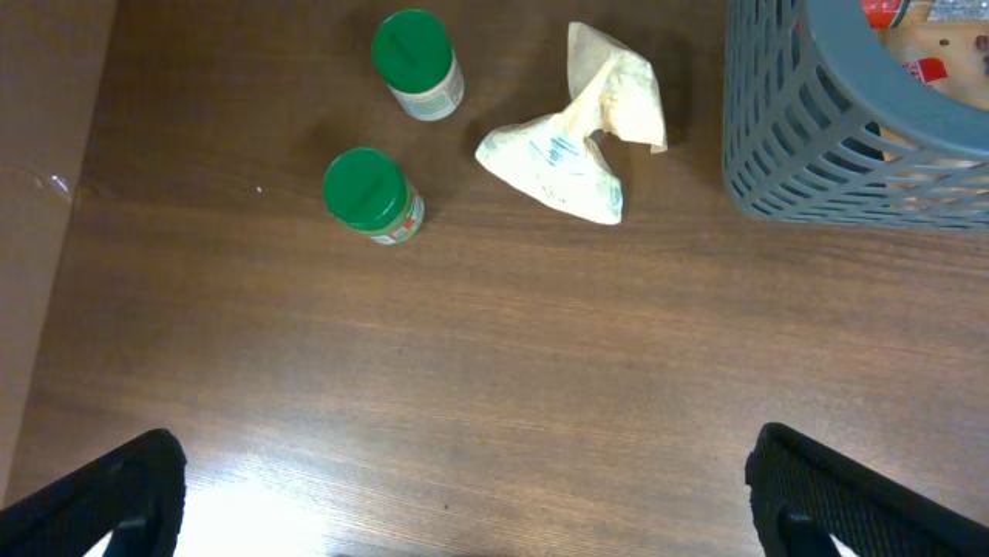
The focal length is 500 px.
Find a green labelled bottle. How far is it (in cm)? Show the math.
Position in the image: (373, 198)
Endpoints: (335, 160), (411, 236)
Span in the image = √((411 − 335)² + (236 − 160)²) = 107 px
Actual span ≈ 9.3 cm
Depth = focal length × actual span ÷ span in the image = 500 × 9.3 ÷ 107 = 43.5 cm
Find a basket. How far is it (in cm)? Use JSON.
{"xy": [825, 149], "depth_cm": 23.9}
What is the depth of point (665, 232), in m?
0.46
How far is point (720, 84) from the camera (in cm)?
46.7
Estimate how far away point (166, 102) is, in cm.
54.7
